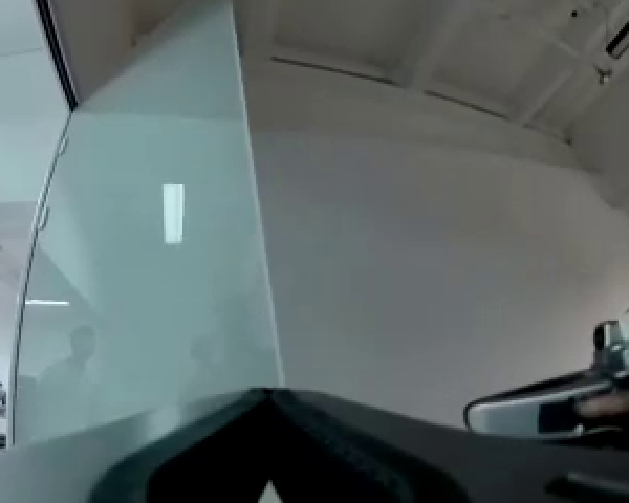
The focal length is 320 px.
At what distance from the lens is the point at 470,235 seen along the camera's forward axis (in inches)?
71.51

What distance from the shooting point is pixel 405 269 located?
5.137ft

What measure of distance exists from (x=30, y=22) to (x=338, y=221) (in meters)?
2.639

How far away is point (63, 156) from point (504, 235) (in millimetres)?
2372

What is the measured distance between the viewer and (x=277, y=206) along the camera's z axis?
149.8 centimetres

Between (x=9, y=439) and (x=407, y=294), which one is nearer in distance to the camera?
(x=9, y=439)

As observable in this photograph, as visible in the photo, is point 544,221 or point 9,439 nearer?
point 9,439

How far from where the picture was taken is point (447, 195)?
6.271 ft

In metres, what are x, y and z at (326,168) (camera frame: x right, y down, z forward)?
(0.068, -0.455, 1.704)

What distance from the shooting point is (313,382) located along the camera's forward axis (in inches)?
47.54

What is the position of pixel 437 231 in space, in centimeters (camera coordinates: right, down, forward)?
(69.1, -10.7, 174.6)

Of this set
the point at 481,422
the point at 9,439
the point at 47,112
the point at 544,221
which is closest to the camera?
the point at 481,422

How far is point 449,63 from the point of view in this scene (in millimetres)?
2571

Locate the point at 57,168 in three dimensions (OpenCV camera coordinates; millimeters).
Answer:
(-915, -293, 890)

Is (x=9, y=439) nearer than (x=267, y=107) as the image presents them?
Yes

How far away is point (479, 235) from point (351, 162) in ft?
2.923

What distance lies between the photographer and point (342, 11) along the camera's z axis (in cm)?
206.3

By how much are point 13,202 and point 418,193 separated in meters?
2.280

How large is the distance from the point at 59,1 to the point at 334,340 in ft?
5.455

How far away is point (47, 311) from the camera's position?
0.673 metres

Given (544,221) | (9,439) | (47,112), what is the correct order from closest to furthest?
(9,439), (47,112), (544,221)

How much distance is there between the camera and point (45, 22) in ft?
2.236

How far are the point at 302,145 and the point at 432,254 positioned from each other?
93.2 centimetres
